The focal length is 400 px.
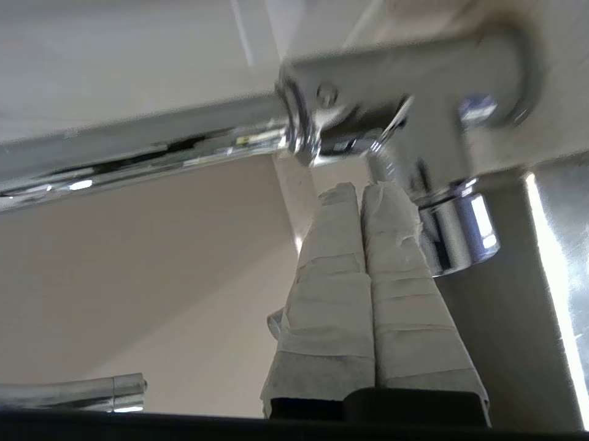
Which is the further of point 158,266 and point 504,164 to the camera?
point 158,266

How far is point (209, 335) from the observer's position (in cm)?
56.4

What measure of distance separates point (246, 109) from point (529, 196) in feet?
1.35

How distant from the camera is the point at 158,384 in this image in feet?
1.80

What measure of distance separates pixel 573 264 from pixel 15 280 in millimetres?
674

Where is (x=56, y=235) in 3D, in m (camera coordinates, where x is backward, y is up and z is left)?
(-0.540, -0.020, 0.314)

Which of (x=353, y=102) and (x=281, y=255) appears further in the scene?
(x=281, y=255)

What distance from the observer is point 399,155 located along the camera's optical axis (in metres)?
0.16

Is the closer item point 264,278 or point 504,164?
point 504,164

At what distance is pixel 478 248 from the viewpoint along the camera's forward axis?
162 millimetres

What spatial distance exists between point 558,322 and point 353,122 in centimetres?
45.0

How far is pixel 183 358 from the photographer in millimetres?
556

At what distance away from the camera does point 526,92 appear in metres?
0.17

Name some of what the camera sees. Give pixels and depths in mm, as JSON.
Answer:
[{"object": "faucet", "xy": [452, 227], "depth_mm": 161}]

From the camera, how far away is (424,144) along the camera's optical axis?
15.9 centimetres

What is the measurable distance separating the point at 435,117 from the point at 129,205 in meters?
0.49

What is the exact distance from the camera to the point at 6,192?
0.14m

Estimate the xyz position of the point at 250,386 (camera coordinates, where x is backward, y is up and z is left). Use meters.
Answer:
(-0.571, -0.238, 0.063)
